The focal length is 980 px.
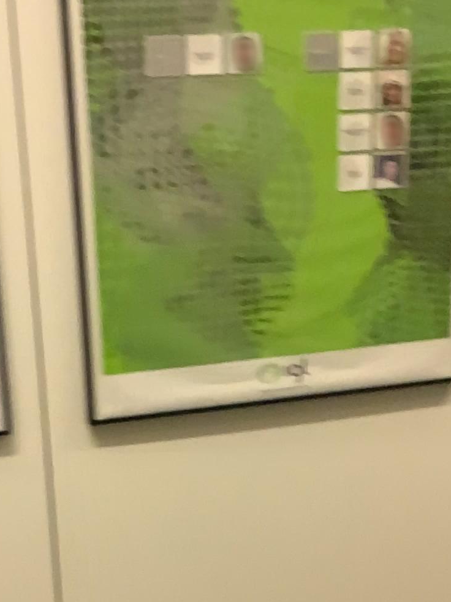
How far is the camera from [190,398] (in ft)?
7.18

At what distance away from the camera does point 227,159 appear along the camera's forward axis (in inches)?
83.7

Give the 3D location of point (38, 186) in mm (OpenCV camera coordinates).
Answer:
(-383, -234, 2025)

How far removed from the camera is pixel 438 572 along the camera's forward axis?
2532 mm

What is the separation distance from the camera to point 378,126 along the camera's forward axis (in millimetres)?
2231

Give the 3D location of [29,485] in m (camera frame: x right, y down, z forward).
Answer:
(-0.43, 0.40, 2.12)

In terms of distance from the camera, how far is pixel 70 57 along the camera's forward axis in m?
1.99

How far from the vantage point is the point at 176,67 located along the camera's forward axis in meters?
2.06

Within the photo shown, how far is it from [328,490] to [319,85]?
0.94 metres

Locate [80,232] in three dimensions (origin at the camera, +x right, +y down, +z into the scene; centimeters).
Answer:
(-30, -14, 206)

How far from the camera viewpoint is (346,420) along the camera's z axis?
2.36 meters

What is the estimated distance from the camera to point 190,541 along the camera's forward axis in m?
2.28

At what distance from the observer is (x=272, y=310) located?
2.22 m
